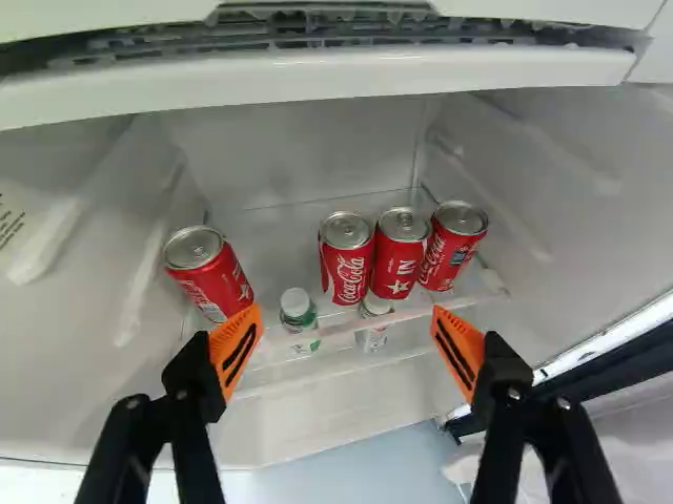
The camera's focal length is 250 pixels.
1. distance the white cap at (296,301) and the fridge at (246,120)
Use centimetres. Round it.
About 26 centimetres.
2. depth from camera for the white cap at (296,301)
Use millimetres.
About 346 millimetres.
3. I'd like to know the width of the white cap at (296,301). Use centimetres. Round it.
About 4 centimetres.
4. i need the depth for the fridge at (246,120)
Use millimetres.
About 345 millimetres.
